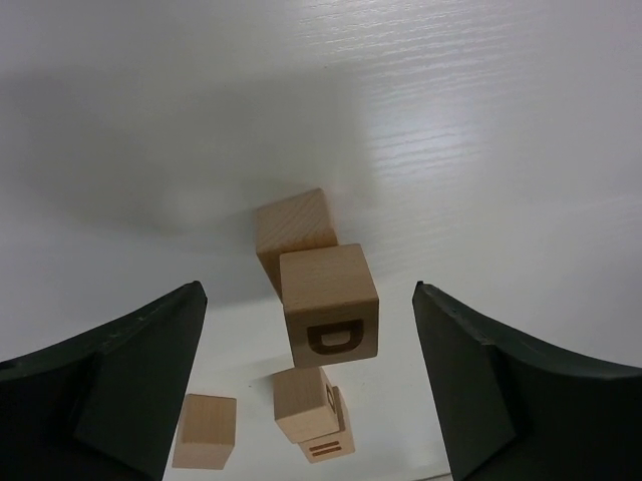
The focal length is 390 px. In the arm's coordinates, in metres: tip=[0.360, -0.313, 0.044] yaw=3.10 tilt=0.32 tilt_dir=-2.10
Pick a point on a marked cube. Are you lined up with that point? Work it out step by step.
Marked cube: pixel (331, 300)
Going straight down, the gripper lands at: (307, 289)
Error right in the image ≈ 0.004 m
Error up in the image ≈ 0.017 m, ignoring height (the point only appears below the landing spot because of the viewpoint)
Image right, in the arm's axes = (cos(yaw), sin(yaw)) = (cos(3.10), sin(3.10)) = (-0.999, 0.042)
Image up, in the arm's axes = (-sin(yaw), cos(yaw)) = (-0.042, -0.999)
Move = error right · image right + error up · image up = 0.004 · (-0.999, 0.042) + 0.017 · (-0.042, -0.999) = (-0.005, -0.017) m
New position = tip + move = (0.360, -0.313) + (-0.005, -0.017) = (0.355, -0.330) m
Length of the move = √((-0.005)² + (-0.017)²) = 0.018 m
Lined up (within 0.02 m)? 0.018 < 0.02, so yes
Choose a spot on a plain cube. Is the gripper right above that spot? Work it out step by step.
Plain cube: pixel (306, 416)
Going straight down, the gripper lands at: (307, 289)
Error right in the image ≈ -0.002 m
Error up in the image ≈ -0.097 m
Image right, in the arm's axes = (cos(yaw), sin(yaw)) = (cos(3.10), sin(3.10)) = (-0.999, 0.042)
Image up, in the arm's axes = (-sin(yaw), cos(yaw)) = (-0.042, -0.999)
Move = error right · image right + error up · image up = -0.002 · (-0.999, 0.042) + (-0.097) · (-0.042, -0.999) = (0.006, 0.097) m
New position = tip + move = (0.360, -0.313) + (0.006, 0.097) = (0.366, -0.216) m
Length of the move = √(0.006² + 0.097²) = 0.097 m
Lined up (within 0.02 m)? 0.097 ≥ 0.02, so no
